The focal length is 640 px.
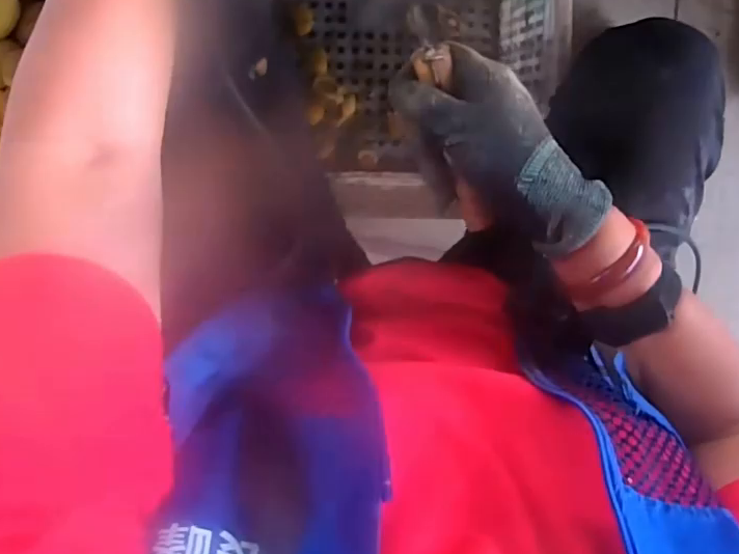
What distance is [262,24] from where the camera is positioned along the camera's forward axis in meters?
0.79

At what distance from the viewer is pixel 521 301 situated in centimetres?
43.1

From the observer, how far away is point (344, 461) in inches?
9.23

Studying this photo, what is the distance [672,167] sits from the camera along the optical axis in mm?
439

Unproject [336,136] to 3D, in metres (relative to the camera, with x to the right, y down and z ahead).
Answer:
(-0.047, -0.194, 0.870)

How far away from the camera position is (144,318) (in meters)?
0.24

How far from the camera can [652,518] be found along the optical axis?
244mm

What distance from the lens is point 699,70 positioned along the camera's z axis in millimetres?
420

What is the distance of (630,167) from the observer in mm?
465

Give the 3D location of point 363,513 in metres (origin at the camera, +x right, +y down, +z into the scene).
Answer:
(-0.003, 0.086, 0.221)

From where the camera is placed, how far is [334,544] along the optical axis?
0.682ft
